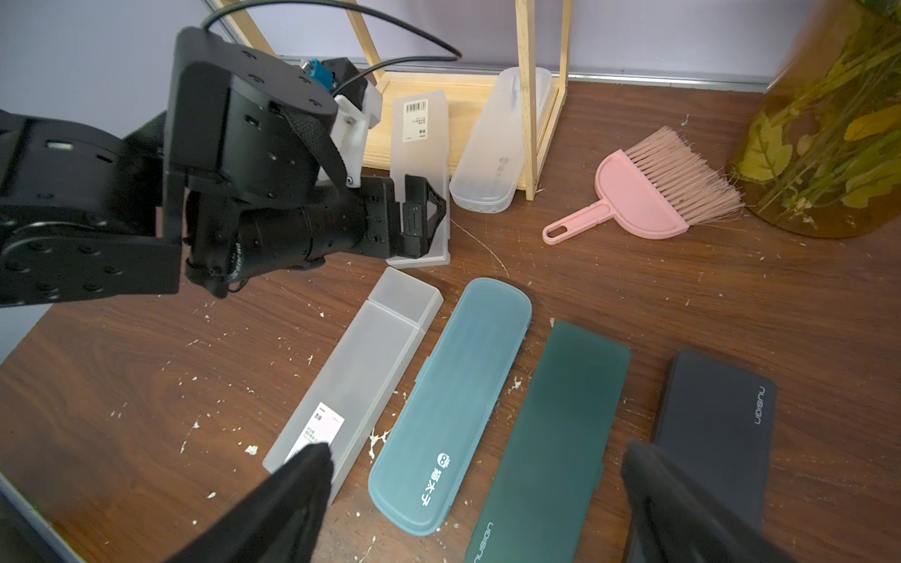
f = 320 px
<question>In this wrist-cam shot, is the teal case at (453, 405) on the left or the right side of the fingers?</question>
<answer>Looks like left.</answer>
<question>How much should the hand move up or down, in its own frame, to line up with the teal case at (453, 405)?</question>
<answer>It's 13.9 centimeters down.</answer>
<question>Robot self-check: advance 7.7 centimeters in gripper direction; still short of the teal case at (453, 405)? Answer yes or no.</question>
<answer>yes</answer>
